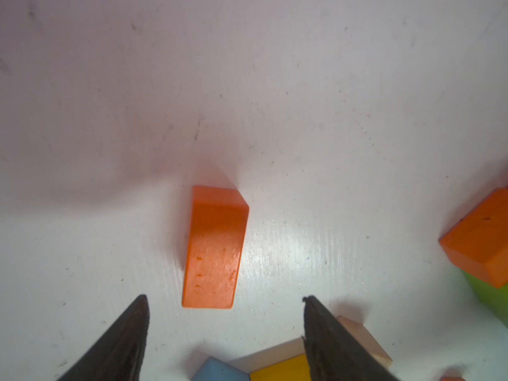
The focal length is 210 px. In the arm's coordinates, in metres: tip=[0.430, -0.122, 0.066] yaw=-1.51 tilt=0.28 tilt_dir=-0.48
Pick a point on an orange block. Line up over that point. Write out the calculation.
Orange block: at (215, 250)
Going straight down, the gripper lands at: (217, 272)
Offset right in the image ≈ -0.001 m
Offset up in the image ≈ 0.013 m
Image right, in the arm's axes = (cos(yaw), sin(yaw)) = (cos(-1.51), sin(-1.51)) = (0.061, -0.998)
Image up, in the arm's axes = (-sin(yaw), cos(yaw)) = (0.998, 0.061)
Move = offset right · image right + offset up · image up = -0.001 · (0.061, -0.998) + 0.013 · (0.998, 0.061) = (0.013, 0.002) m
New position = tip + move = (0.430, -0.122) + (0.013, 0.002) = (0.443, -0.120) m
Length of the move = √(0.013² + 0.002²) = 0.013 m
Lined up before moving (within 0.02 m)? 0.013 < 0.02, so yes
